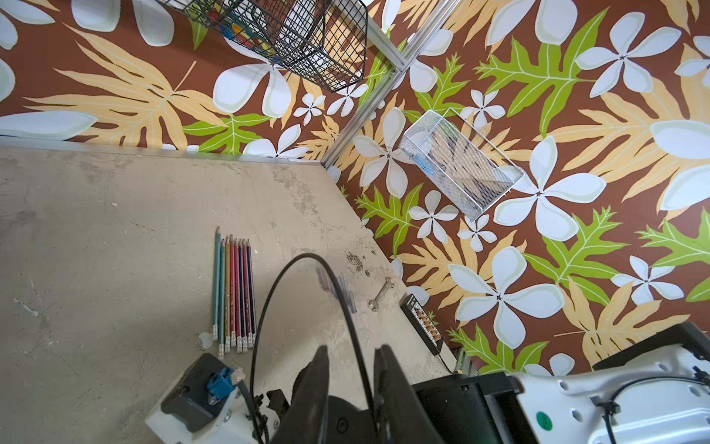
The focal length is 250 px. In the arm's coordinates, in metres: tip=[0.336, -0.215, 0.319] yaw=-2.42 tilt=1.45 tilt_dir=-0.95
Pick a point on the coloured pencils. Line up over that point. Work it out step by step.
Coloured pencils: at (233, 292)
Going straight down, the gripper lands: below the picture
Gap right in the picture ≈ -0.009 m
Gap up in the picture ≈ 0.212 m
Picture right, in the arm's axes = (cos(yaw), sin(yaw)) = (cos(-2.42), sin(-2.42)) = (-0.751, -0.661)
Picture up, in the arm's axes = (-sin(yaw), cos(yaw)) = (0.661, -0.751)
Move = gap right × picture right + gap up × picture up = -0.009 × (-0.751, -0.661) + 0.212 × (0.661, -0.751) = (0.147, -0.153) m
New position = tip + move = (0.336, -0.215) + (0.147, -0.153) = (0.483, -0.368) m
Distance to move = √(0.147² + (-0.153)²) = 0.212 m
Lined up before moving (within 0.02 m)? 0.212 ≥ 0.02, so no
